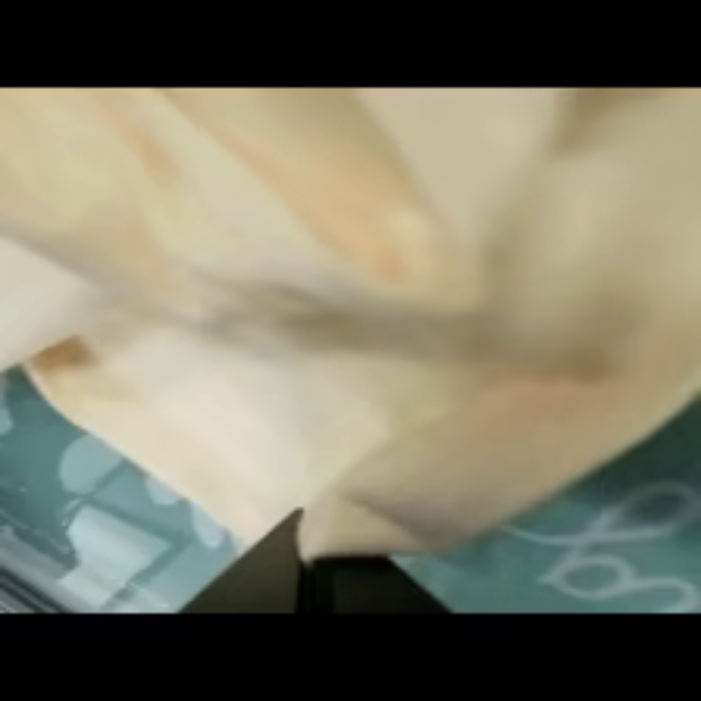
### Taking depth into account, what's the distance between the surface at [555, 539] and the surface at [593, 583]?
roughly 12 millimeters

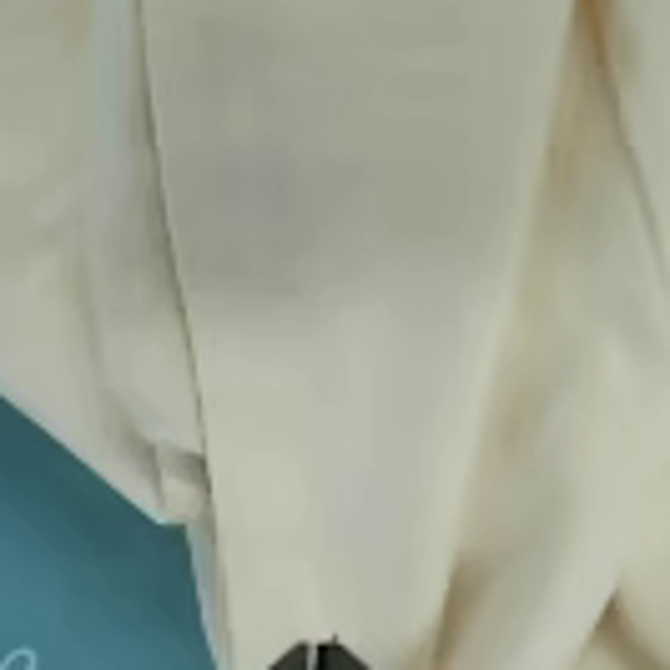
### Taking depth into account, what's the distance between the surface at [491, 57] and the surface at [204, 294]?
roughly 90 millimeters

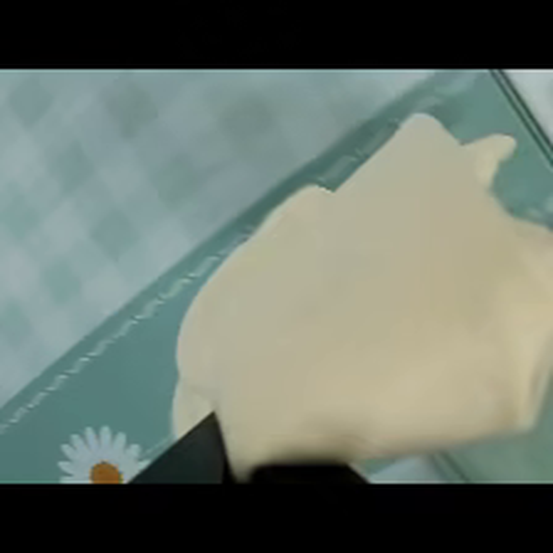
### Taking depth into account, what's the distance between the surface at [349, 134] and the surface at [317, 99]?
roughly 40 millimeters

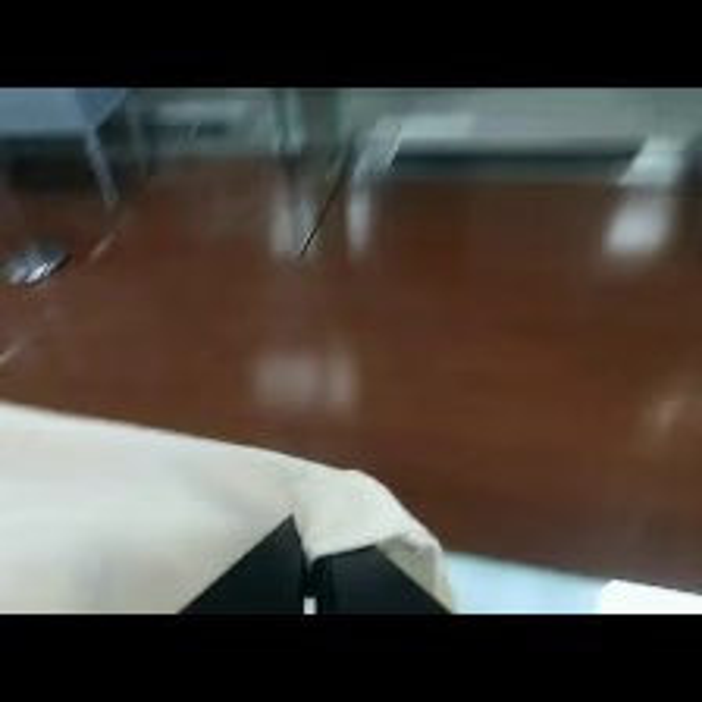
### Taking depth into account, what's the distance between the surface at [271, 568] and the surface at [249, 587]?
roughly 11 millimeters

